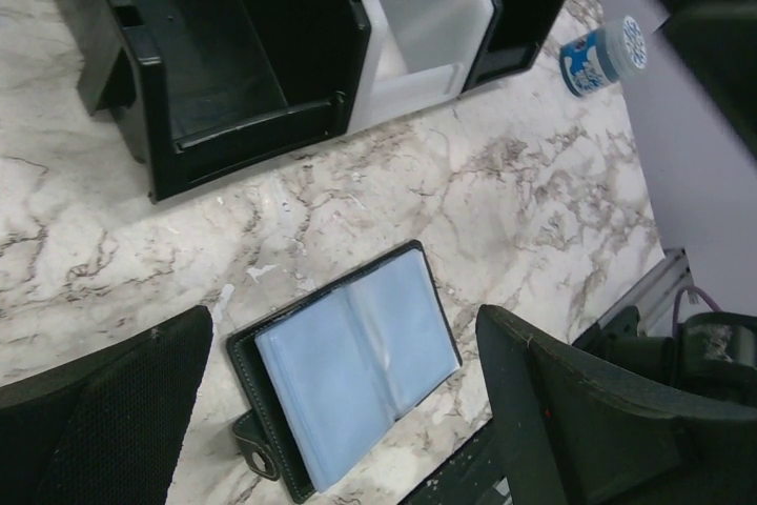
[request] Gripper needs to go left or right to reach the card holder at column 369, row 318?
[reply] right
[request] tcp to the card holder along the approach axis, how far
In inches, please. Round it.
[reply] 3 inches
